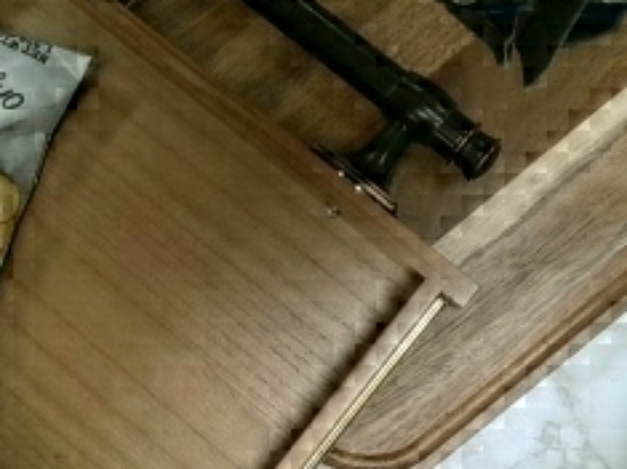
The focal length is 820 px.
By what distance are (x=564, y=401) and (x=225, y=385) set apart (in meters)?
0.18

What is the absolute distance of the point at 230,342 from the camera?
1.404ft

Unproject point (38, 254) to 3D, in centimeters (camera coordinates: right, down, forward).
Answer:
(-14.4, 1.0, 44.2)

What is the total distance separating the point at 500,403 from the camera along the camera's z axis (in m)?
0.43

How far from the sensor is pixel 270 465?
42.1 centimetres

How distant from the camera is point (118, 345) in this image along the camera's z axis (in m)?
0.43

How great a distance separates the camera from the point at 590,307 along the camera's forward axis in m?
0.43

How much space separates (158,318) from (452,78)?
0.665 feet

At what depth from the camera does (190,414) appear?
0.43 meters

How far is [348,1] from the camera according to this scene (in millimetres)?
455

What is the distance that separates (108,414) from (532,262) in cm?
23.4

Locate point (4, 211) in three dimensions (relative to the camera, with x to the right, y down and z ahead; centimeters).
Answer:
(-15.3, -1.1, 41.7)

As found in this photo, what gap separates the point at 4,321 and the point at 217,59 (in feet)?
0.59

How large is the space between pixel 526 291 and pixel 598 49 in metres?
0.14

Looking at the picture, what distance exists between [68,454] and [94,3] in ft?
0.74

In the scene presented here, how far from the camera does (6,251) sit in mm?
433

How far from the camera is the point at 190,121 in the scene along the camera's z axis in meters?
0.43

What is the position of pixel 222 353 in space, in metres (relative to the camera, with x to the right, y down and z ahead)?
(-0.046, 0.061, 0.428)
